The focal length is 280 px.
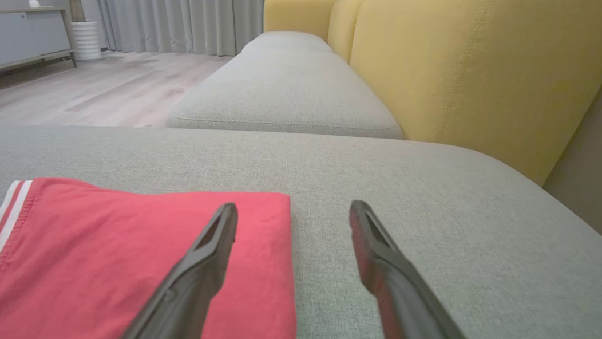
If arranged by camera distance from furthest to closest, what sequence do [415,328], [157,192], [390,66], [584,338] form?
[390,66]
[157,192]
[584,338]
[415,328]

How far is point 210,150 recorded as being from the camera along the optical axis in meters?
0.362

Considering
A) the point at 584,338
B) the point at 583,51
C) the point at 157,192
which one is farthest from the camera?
the point at 583,51

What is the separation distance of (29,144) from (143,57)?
338.1 centimetres

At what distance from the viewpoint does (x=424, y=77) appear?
64.3 cm

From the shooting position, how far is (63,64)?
104.52 inches

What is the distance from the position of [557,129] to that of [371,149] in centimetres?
44.7

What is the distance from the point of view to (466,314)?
7.52 inches

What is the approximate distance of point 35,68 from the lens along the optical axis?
249.7cm

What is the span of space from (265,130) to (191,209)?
43.1cm

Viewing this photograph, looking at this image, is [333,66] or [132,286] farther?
[333,66]

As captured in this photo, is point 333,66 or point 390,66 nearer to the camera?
point 390,66

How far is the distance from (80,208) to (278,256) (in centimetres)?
14.8

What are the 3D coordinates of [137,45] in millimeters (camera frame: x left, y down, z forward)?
(2036, -1546, 3493)

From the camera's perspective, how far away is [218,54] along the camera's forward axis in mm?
3572

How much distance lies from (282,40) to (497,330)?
1953 mm

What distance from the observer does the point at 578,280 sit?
0.750 feet

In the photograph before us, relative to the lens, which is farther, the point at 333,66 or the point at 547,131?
the point at 333,66

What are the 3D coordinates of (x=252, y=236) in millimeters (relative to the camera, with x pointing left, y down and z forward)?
(35, 48, 196)

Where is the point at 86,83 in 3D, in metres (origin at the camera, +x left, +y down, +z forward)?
(1.628, -0.653, 2.085)

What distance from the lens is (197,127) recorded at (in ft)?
2.021

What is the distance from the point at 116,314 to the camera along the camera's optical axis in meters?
0.143

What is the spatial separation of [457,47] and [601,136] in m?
0.332
